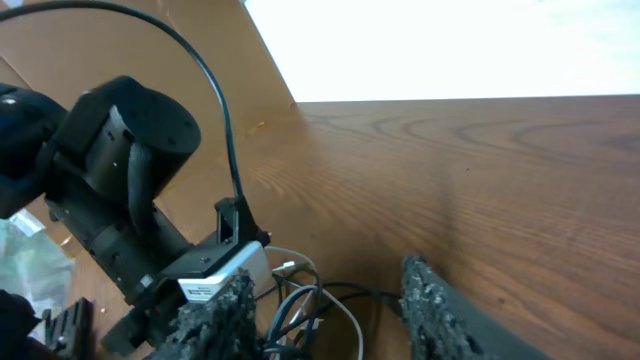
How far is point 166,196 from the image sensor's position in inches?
36.66

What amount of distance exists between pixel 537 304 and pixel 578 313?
25mm

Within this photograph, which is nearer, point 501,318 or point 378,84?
point 501,318

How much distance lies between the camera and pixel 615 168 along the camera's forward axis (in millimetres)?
326

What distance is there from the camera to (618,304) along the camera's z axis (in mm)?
232

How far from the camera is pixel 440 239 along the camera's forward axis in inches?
13.96

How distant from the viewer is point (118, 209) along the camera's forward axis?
23.3 cm

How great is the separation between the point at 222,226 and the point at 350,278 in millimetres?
199

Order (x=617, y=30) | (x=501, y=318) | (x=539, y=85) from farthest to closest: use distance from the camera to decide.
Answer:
(x=539, y=85) > (x=617, y=30) > (x=501, y=318)

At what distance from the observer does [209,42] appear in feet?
3.16

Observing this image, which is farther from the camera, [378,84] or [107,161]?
[378,84]

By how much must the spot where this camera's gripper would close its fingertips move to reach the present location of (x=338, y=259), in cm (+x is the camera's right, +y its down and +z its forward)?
(2.7, 6.6, 30.7)

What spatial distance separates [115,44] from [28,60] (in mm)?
190

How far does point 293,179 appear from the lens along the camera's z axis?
0.65 metres

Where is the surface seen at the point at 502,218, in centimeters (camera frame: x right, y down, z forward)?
(19.5, 4.2, 33.9)

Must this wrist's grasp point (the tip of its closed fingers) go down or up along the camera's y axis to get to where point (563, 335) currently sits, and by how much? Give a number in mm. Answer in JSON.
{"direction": "down", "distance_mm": 79}

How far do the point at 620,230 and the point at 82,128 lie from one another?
0.42m

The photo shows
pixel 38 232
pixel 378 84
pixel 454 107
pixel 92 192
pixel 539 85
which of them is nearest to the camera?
pixel 92 192

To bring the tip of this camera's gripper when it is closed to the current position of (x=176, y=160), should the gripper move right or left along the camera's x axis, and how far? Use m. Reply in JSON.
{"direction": "left", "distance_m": 0.092}

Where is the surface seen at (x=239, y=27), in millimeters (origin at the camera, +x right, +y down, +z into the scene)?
(-241, -467, 1000)

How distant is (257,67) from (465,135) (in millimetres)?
757

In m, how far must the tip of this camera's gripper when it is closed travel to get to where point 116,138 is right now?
0.17

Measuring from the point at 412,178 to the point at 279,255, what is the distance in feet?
0.72

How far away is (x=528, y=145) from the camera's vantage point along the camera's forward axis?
0.41 m

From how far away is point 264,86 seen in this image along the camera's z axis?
1076mm

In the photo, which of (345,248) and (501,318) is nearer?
(501,318)

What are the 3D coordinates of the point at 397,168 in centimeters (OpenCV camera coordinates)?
(12.5, -1.5, 50.6)
